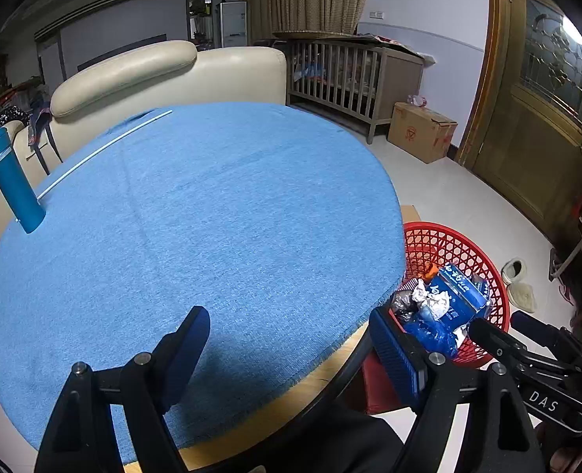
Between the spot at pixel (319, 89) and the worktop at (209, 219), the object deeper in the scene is the spot at pixel (319, 89).
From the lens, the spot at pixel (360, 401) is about 30.0 centimeters away.
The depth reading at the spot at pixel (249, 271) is 22.5 centimeters.
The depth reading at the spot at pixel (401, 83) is 156.4 centimeters.
